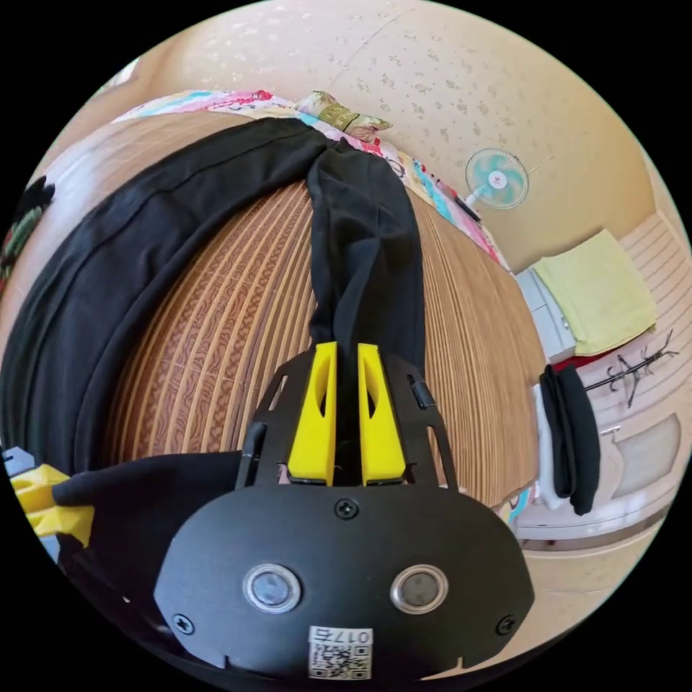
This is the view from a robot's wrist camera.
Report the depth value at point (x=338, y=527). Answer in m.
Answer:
0.040m
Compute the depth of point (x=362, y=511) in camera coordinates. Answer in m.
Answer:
0.043m
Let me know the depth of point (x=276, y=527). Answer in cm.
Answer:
3.8cm
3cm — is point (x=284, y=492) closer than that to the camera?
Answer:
no
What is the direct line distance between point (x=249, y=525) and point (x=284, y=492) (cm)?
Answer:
1.4cm
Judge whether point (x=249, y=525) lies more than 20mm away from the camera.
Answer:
yes
